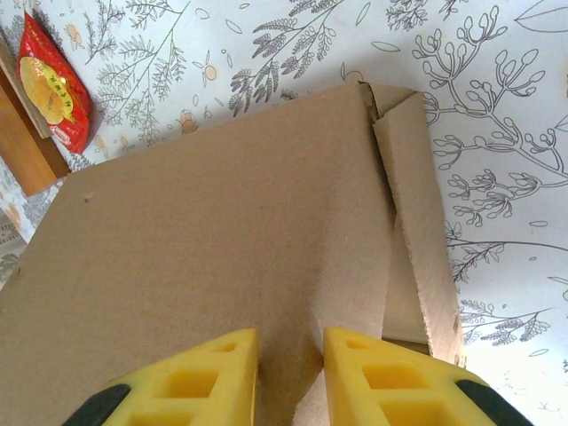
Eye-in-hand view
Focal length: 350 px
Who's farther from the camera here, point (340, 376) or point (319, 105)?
Point (319, 105)
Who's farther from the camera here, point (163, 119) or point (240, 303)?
Point (163, 119)
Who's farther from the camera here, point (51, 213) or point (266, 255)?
Point (51, 213)
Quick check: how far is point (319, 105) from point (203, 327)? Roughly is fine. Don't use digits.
Four inches
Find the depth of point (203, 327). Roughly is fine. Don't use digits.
Four inches
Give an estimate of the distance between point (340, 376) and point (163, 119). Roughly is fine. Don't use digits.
Ten inches
